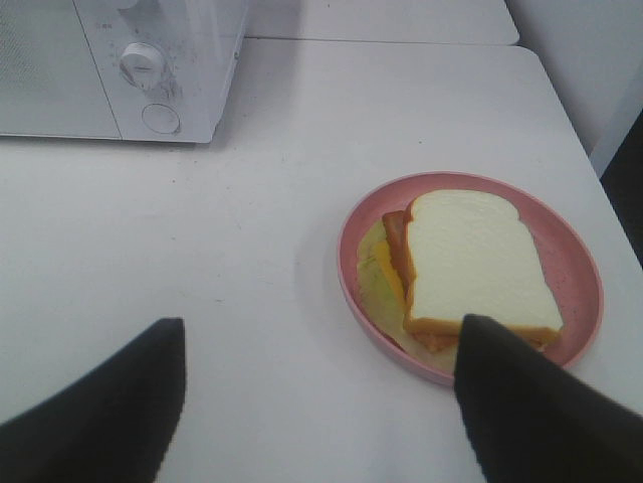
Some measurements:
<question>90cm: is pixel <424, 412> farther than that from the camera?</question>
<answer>no</answer>
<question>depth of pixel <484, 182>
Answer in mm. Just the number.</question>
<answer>465</answer>
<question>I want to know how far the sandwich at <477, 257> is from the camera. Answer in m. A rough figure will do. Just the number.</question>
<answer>0.39</answer>
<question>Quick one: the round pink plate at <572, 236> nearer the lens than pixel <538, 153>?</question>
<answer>yes</answer>
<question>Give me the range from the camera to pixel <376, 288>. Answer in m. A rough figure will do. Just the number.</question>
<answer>0.40</answer>
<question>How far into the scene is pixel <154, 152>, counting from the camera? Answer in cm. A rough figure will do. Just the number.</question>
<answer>53</answer>
